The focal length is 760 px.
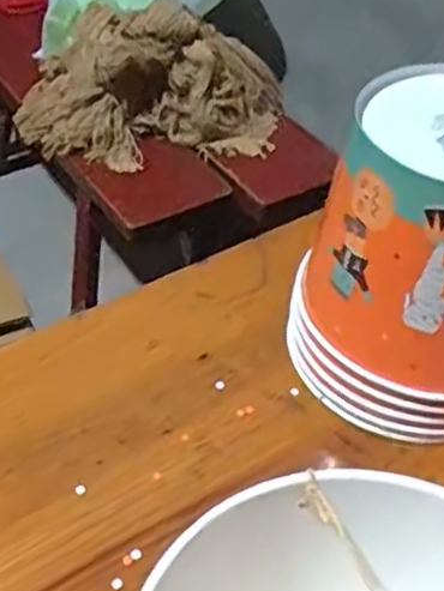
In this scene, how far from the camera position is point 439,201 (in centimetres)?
37.3

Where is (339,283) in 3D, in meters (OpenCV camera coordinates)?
(0.067, -0.007, 0.436)

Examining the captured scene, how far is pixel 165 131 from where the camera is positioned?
1058 millimetres

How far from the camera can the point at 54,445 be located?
46.0cm

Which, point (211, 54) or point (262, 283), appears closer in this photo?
point (262, 283)

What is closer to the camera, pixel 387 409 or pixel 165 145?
pixel 387 409

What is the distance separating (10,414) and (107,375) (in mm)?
66

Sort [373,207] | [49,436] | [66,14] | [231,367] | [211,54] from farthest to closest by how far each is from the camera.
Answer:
[66,14], [211,54], [231,367], [49,436], [373,207]

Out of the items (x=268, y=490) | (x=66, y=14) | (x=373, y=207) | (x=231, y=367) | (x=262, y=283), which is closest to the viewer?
(x=268, y=490)

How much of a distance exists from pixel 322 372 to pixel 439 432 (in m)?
0.079

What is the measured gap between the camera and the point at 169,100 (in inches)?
40.13

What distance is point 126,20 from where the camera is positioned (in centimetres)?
96.3

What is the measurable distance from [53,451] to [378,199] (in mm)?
241

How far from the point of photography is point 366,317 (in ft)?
1.417

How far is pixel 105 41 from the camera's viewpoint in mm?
967

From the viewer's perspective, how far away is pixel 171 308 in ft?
1.785

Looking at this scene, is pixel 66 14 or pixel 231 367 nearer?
pixel 231 367

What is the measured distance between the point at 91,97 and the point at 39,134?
0.102 metres

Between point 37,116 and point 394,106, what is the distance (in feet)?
2.310

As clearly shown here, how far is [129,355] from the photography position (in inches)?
20.13

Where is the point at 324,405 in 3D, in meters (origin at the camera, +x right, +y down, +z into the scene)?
(0.066, 0.071, 0.488)

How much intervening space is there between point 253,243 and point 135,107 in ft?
1.603

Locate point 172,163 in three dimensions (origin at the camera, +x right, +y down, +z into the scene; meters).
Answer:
(-0.066, -0.174, 0.996)
